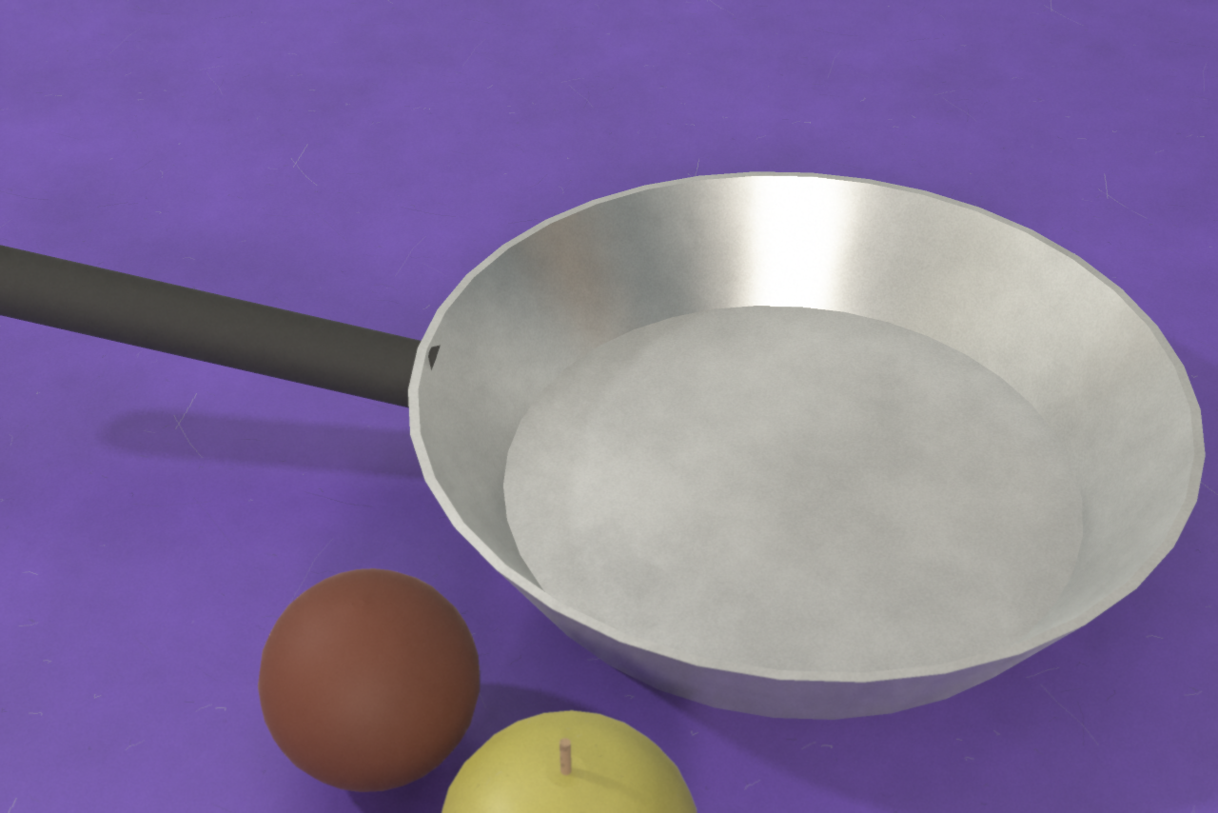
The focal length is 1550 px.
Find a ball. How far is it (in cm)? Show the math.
Pixel: (368, 680)
Endpoints: (368, 568), (368, 791)
Span in pixels = 791 − 568 = 223 px
Physical span ≈ 5.6 cm
Distance from the camera = focal length × physical span ÷ span in pixels = 1550 × 5.6 ÷ 223 = 38.9 cm
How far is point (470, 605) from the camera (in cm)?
46.7
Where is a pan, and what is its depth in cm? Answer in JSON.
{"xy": [756, 428], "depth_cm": 52.2}
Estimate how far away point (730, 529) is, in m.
0.486
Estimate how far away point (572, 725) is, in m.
0.363
